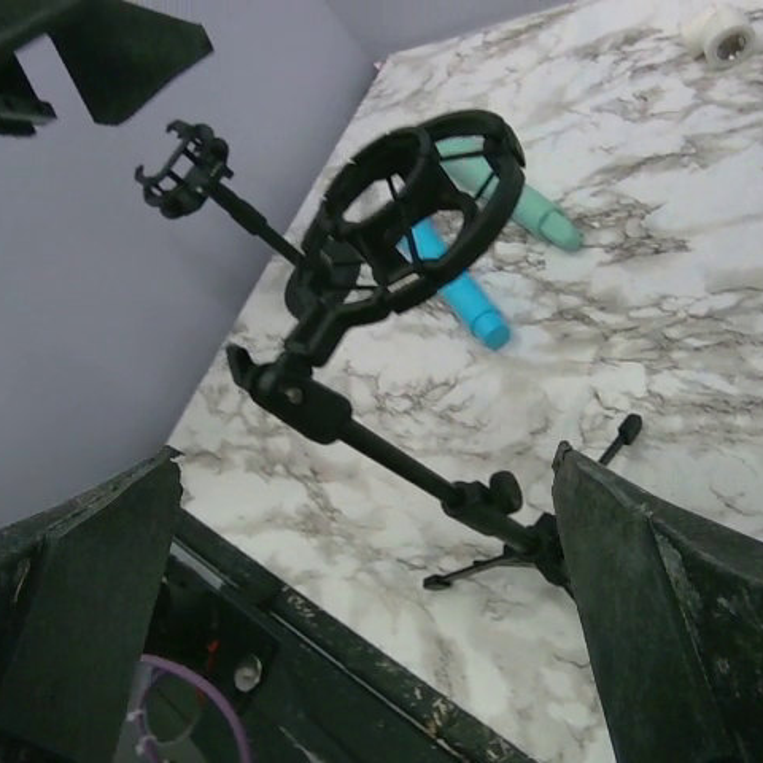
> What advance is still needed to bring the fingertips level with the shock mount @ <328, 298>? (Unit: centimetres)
9.3 cm
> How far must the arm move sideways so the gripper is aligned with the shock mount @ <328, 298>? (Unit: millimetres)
left: 16 mm
